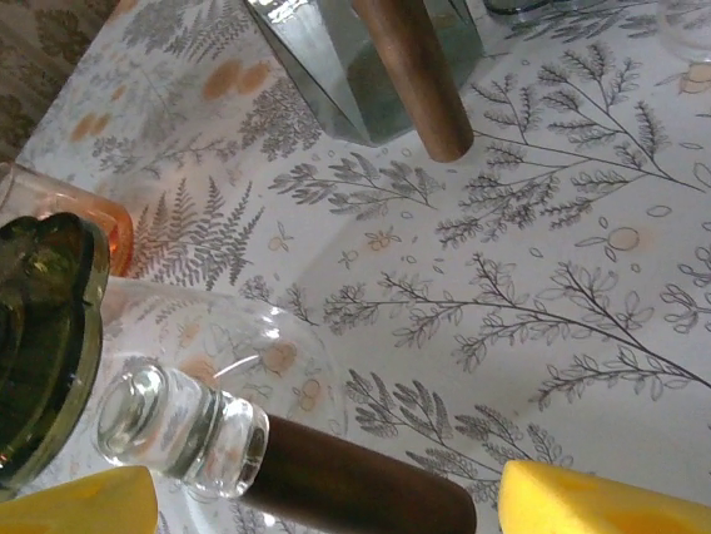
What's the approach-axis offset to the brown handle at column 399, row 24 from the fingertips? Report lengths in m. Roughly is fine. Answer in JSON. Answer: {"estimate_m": 0.11}
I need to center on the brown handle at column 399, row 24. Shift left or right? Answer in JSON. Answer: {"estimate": "right"}
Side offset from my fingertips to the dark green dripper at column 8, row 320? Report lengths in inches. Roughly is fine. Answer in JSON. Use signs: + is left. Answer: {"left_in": 3}
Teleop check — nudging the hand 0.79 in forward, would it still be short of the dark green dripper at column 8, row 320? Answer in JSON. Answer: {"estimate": true}
